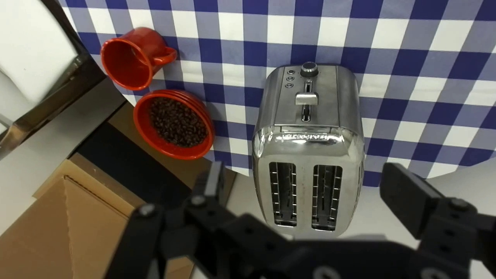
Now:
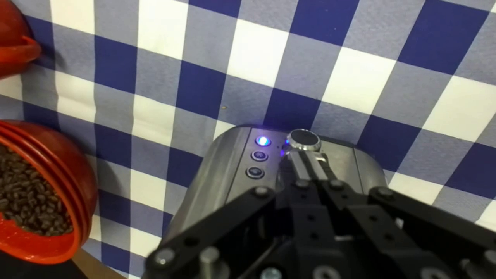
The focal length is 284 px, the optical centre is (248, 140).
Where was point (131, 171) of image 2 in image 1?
[225, 105]
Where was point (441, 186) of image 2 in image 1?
[389, 76]
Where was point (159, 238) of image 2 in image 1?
[246, 140]
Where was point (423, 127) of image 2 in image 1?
[371, 47]
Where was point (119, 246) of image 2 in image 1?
[224, 150]
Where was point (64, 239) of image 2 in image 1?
[200, 146]
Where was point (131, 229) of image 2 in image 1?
[230, 138]
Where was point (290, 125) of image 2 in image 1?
[304, 61]
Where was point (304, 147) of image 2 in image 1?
[310, 70]
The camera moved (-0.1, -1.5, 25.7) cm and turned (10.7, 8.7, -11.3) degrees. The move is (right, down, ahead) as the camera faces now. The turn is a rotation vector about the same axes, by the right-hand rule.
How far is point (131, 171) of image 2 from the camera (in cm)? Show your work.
Same point in image 1: (225, 105)
Lens distortion: small
With the camera's turn undone = (225, 105) rotated by (-10.7, -8.7, 11.3) degrees = (183, 150)
Disparity in x = 183 - 131 = 52 px
Pixels from centre = 183 - 248 = -65 px
Depth = (focal length * move right - pixels from centre * move ahead) / disparity = (284 * (-0.1) - (-65) * 25.7) / 52 = (-28.4 - (-1670.5)) / 52 = 1642.1 / 52 = 31.6 cm
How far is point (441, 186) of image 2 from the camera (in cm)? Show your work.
Same point in image 1: (389, 76)
Lens distortion: small
With the camera's turn undone = (389, 76) rotated by (-10.7, -8.7, 11.3) degrees = (341, 154)
Disparity in x = 341 - 441 = -100 px
Pixels from centre = 341 - 248 = 93 px
Depth = (focal length * move right - pixels from centre * move ahead) / disparity = (284 * (-0.1) - 93 * 25.7) / (-100) = (-28.4 - 2390.1) / (-100) = -2418.5 / (-100) = 24.2 cm
